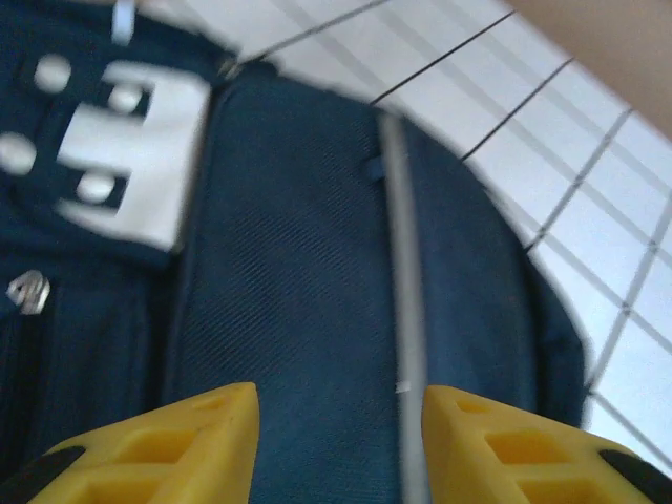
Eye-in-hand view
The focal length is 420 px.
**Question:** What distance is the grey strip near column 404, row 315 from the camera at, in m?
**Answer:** 0.202 metres

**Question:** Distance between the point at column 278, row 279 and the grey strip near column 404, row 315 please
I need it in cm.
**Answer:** 6.3 centimetres

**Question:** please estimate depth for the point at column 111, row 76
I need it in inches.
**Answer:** 8.9 inches

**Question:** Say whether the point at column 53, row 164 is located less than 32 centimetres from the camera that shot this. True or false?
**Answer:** true

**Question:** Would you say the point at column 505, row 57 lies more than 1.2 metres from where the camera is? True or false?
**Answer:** false

